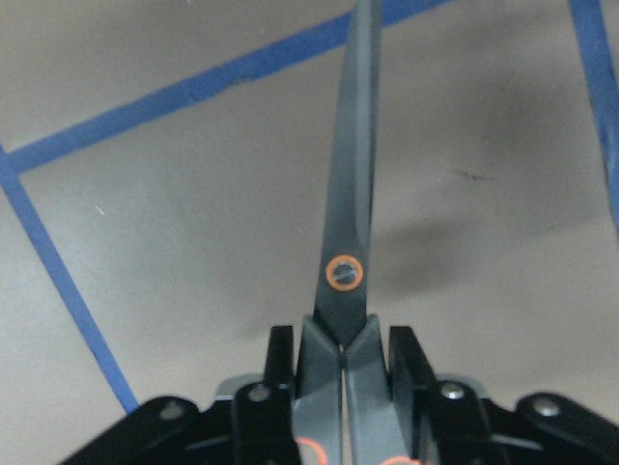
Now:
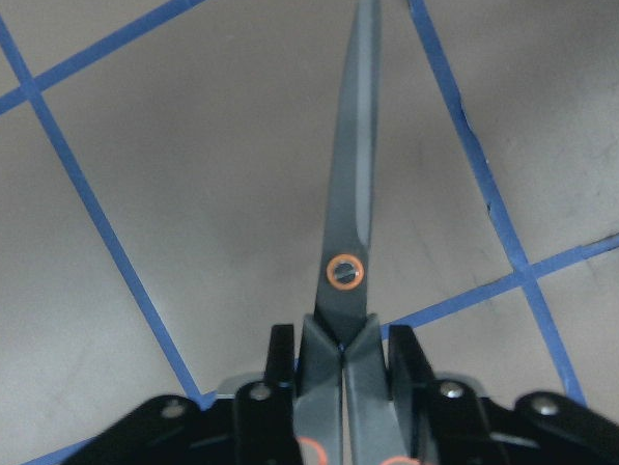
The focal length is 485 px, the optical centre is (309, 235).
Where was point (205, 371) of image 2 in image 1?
[4, 98]
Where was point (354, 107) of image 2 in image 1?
moved
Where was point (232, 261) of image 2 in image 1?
out of view
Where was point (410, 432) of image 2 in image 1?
on the gripper
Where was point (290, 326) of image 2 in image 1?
on the gripper
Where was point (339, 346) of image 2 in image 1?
moved
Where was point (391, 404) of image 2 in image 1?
moved
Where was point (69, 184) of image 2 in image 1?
out of view
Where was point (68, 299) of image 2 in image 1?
out of view
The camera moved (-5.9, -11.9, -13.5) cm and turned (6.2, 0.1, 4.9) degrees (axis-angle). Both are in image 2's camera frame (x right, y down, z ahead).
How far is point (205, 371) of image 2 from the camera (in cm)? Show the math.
In image 1: (4, 98)
Lens distortion: small
Corrected for the turn = (4, 98) rotated by (-6.2, -0.1, -4.9) degrees = (1, 179)
Shift in x = 1 - 205 = -204 px
Pixels from centre = 1 - 309 = -308 px
Depth = (focal length × move right - pixels from centre × move ahead) / shift = (485 × (-5.9) - (-308) × (-13.5)) / (-204) = (-2861.5 - 4158) / (-204) = -7019.5 / (-204) = 34.4 cm
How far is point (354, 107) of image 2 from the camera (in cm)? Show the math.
In image 1: it moved, so can't triangulate
Estimated depth ≈ 14.0 cm
